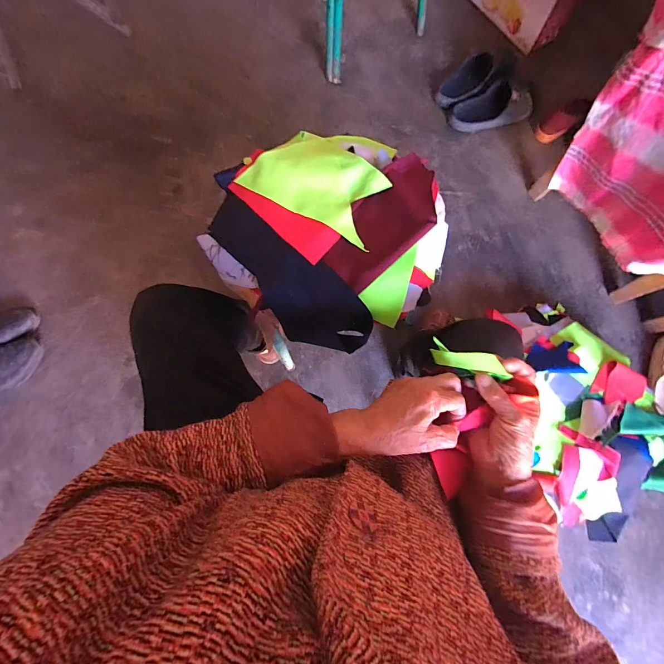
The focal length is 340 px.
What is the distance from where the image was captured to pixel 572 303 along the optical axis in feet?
2.873

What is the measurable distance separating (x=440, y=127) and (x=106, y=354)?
1.152 meters

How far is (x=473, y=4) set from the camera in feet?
3.499

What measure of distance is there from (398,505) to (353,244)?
31.2 centimetres

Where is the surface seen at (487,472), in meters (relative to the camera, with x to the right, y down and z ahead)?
(0.162, 0.146, 0.348)

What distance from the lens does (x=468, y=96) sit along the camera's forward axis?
962mm

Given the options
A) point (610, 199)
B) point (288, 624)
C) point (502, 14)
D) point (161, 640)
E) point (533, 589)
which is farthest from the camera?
point (502, 14)

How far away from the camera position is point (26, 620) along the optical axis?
0.147 meters

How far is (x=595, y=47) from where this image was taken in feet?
2.972

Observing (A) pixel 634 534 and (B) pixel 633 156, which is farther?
(A) pixel 634 534

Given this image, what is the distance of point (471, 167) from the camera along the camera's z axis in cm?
95.1

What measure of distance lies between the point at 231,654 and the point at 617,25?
1.387 m

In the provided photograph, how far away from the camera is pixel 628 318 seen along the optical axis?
2.806 ft

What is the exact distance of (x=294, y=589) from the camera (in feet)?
0.652

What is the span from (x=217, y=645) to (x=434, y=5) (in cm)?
158.2

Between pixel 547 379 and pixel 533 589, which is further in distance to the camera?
pixel 547 379

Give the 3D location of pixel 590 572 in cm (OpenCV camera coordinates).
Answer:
(57.5, 53.5, 74.7)

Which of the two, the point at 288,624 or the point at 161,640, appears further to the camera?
the point at 288,624

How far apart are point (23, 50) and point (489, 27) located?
1.473 m

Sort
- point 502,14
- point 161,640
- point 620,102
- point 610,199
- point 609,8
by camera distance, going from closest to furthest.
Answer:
point 161,640, point 620,102, point 610,199, point 609,8, point 502,14

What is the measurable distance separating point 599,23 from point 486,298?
0.767m

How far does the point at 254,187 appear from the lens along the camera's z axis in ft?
1.552

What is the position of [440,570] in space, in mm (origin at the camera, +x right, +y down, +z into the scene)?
(80, 177, 248)
